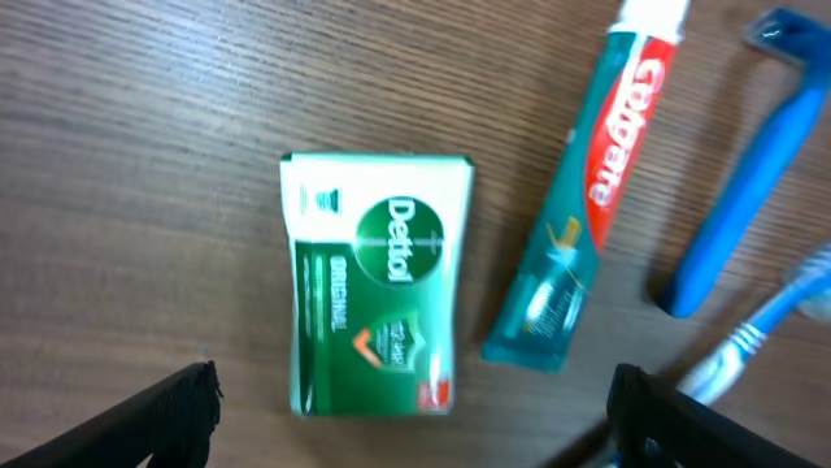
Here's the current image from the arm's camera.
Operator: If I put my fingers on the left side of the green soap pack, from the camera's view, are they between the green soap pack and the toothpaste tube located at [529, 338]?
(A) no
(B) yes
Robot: A
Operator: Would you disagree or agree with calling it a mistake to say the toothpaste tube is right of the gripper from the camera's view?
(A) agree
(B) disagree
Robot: B
